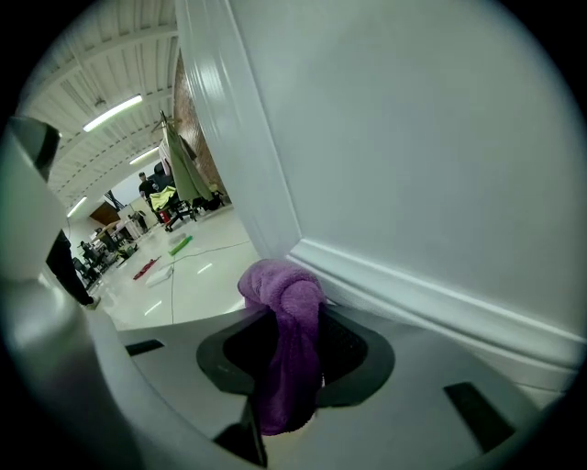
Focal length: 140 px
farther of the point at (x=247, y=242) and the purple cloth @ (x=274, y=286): the point at (x=247, y=242)
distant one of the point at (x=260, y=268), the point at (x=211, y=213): the point at (x=211, y=213)
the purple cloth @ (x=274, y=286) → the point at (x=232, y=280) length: 44.9 cm
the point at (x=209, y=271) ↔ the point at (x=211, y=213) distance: 139.5 cm
